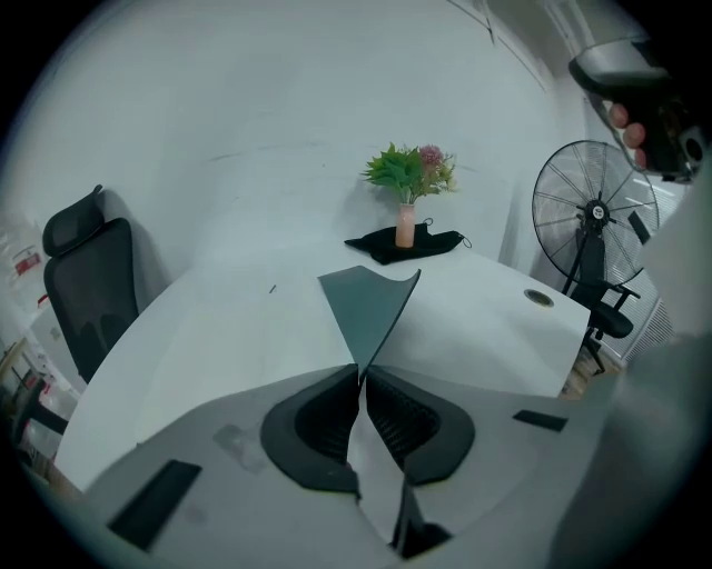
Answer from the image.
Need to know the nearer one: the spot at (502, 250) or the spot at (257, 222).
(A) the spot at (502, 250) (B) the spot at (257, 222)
B
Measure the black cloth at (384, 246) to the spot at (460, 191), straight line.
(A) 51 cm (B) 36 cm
A
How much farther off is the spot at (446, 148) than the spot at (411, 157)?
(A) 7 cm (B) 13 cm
B
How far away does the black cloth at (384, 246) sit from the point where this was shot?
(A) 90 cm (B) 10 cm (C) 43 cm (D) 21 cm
C
